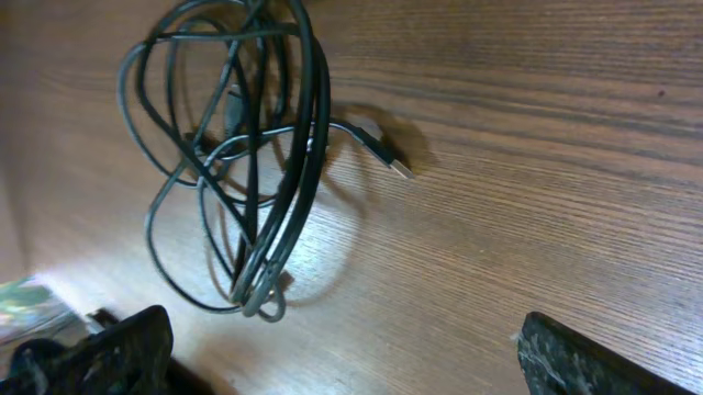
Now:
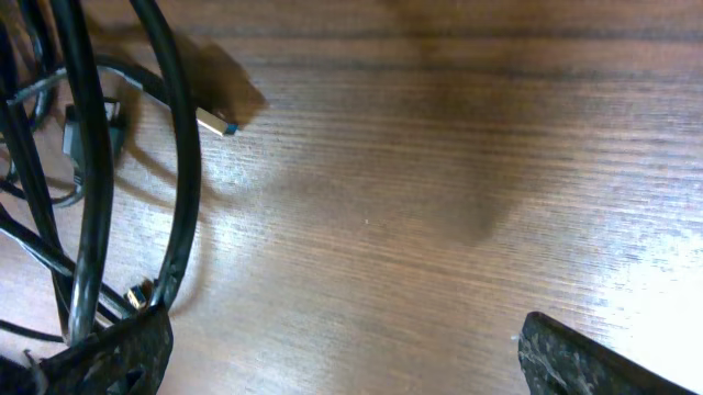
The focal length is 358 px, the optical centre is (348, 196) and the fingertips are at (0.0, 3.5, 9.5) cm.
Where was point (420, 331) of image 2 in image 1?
[503, 343]
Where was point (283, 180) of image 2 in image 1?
[426, 214]
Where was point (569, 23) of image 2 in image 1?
[642, 147]
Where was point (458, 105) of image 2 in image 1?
[563, 183]
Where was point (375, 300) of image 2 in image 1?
[473, 312]
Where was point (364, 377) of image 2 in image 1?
[449, 380]
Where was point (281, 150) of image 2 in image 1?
[431, 194]
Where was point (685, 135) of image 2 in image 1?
out of view
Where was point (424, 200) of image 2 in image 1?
[528, 242]
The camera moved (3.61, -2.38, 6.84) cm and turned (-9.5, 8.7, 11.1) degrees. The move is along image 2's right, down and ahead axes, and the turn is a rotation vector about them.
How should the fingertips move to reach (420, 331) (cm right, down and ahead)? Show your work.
Match in image 1: (503, 343)
Lens distortion: small
Without the rotation = (503, 343) rotated by (9.5, -8.7, -11.1) degrees = (454, 248)
Shift in y = 248 − 331 = -83 px
Pixels from centre = 248 − 196 = 52 px
Depth = (focal length × move down − pixels from centre × move ahead) / shift = (358 × (-2.38) − 52 × 6.84) / (-83) = (-852.04 − 355.68) / (-83) = -1207.72 / (-83) = 14.6 cm
Right of the camera = (x − centre x) × depth / focal length = (420 − 348) × 14.6 / 358 = 2.9 cm
Down from the camera = (y − centre y) × depth / focal length = (331 − 196) × 14.6 / 358 = 5.5 cm
Offset = (right, down, depth) − fingertips = (2.9, 5.5, 14.6) − (0.0, 3.5, 9.5) = (2.9, 2.0, 5.1) cm
Would closing now pinch that exact spot? no
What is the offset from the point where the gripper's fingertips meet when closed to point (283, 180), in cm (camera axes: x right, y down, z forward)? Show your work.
Match in image 1: (426, 214)
Lens distortion: small
Without the rotation = (426, 214) rotated by (9.5, -8.7, -11.1) degrees = (367, 145)
Shift in x = 367 − 283 = 84 px
Pixels from centre = 367 − 348 = 19 px
Depth = (focal length × move right − pixels from centre × move ahead) / shift = (358 × 3.61 − 19 × 6.84) / 84 = (1292.38 − 129.96) / 84 = 1162.42 / 84 = 13.8 cm
Right of the camera = (x − centre x) × depth / focal length = (283 − 348) × 13.8 / 358 = -2.5 cm
Down from the camera = (y − centre y) × depth / focal length = (180 − 196) × 13.8 / 358 = -0.6 cm
Offset = (right, down, depth) − fingertips = (-2.5, -0.6, 13.8) − (0.0, 3.5, 9.5) = (-2.5, -4.1, 4.3) cm
Would closing now pinch that exact spot? no
